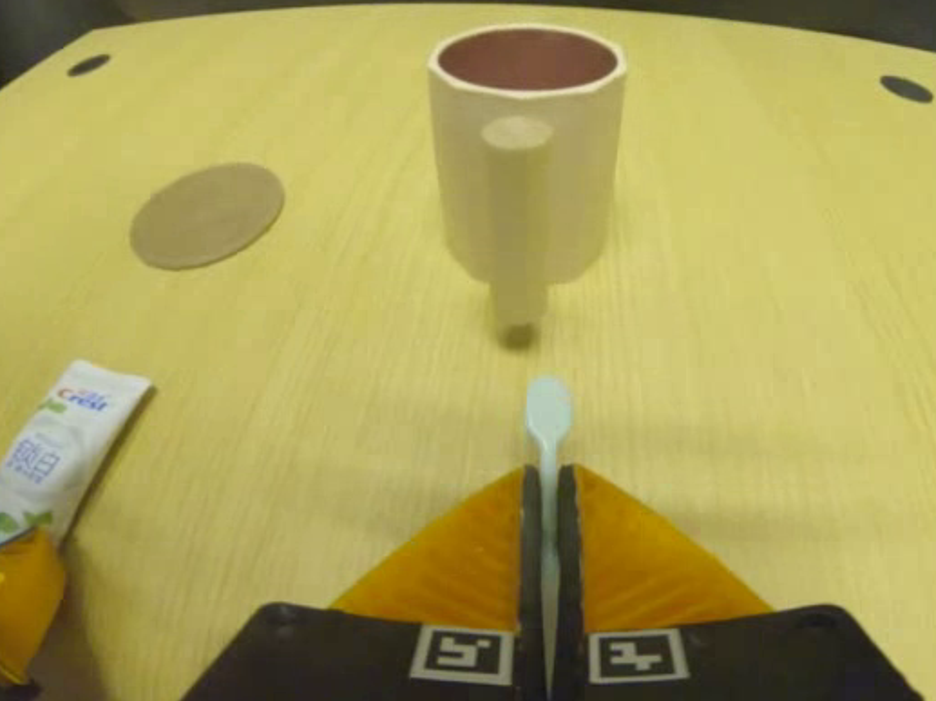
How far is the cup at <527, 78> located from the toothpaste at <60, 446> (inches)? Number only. 10.8
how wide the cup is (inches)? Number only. 2.8
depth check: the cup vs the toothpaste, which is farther cup
